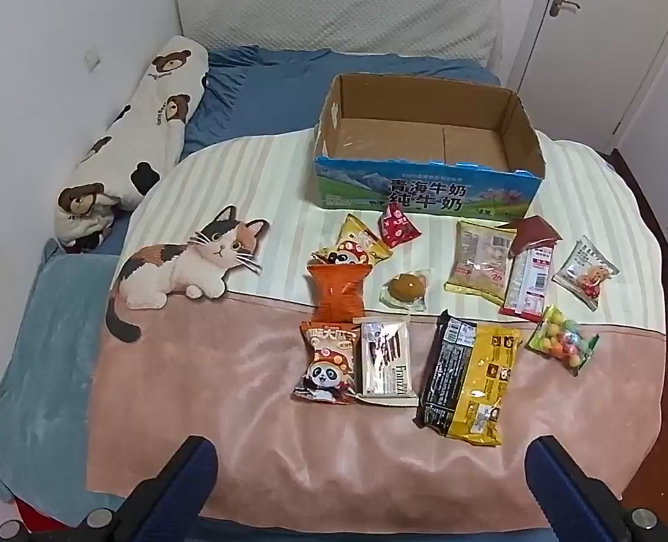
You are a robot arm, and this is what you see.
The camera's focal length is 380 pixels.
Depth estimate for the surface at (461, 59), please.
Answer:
The camera is 1572 mm from the surface at (461, 59).
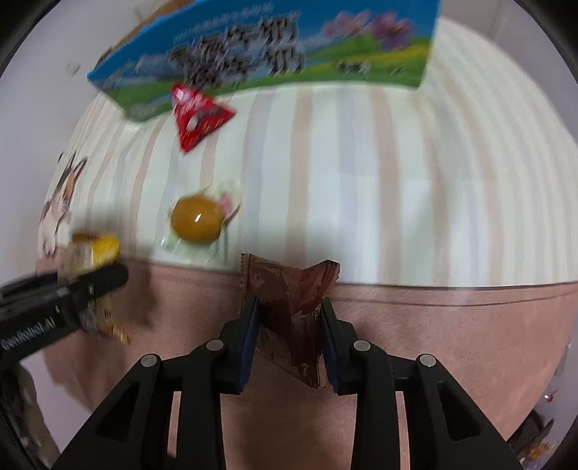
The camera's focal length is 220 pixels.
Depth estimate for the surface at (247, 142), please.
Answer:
The camera is 160 mm from the surface at (247, 142).
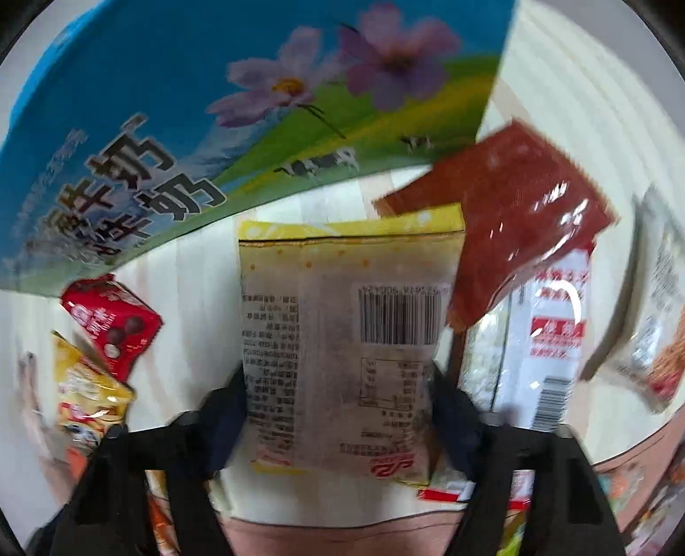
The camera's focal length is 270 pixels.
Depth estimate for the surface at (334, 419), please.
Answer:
The camera is 85 mm from the surface at (334, 419).
